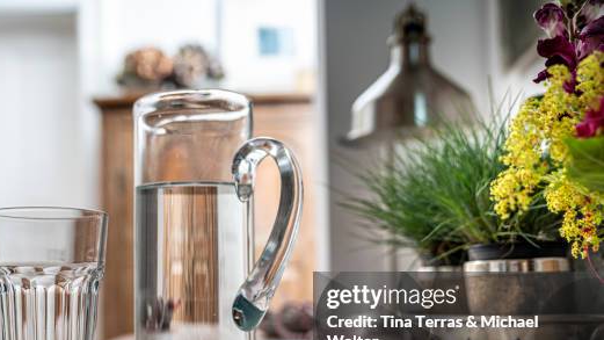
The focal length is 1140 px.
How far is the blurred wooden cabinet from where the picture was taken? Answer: 3.495 metres.
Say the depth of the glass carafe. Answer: 0.879 metres.
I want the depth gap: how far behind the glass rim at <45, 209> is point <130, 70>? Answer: 2.771 metres.
